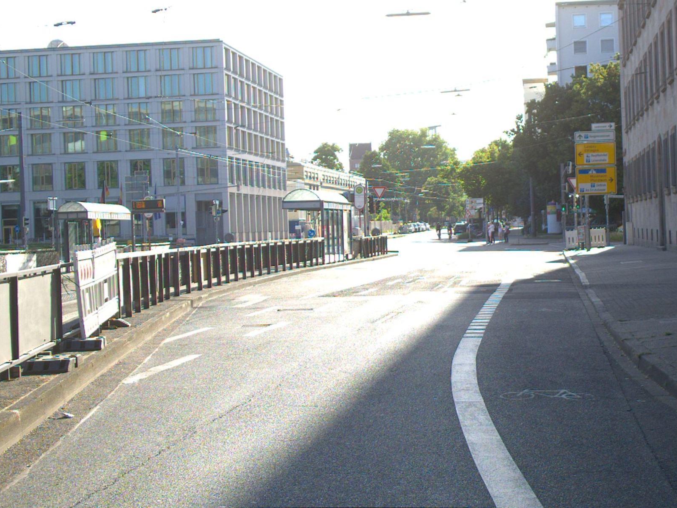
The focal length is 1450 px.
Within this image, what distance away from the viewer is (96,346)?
1604 centimetres

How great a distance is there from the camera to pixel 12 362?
42.3 feet

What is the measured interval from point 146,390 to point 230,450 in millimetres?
3730

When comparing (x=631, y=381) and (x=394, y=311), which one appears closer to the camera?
(x=631, y=381)

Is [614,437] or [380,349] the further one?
[380,349]

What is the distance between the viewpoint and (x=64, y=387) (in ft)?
40.2

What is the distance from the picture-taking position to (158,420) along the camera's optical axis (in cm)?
1147

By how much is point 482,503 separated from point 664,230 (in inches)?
2404

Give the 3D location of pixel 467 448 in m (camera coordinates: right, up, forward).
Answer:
(0.89, -1.33, 9.97)

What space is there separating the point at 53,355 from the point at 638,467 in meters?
6.79

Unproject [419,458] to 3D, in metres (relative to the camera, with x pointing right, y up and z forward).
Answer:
(0.54, -1.34, 9.54)

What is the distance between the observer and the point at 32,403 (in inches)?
437

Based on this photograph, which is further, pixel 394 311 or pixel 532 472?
pixel 394 311

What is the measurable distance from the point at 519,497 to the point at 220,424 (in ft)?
11.8

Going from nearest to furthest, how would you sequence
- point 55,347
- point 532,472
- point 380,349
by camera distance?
point 532,472 < point 55,347 < point 380,349

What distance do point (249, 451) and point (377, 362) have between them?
19.4 ft

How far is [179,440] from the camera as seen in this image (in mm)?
10402

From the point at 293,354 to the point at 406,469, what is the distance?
25.5ft

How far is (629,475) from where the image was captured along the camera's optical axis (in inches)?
351

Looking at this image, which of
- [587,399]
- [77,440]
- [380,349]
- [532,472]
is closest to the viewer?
[532,472]

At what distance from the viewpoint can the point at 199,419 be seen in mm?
11559

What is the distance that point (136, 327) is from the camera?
19298mm

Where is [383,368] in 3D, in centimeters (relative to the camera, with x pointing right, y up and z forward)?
(47, -119, 1509)
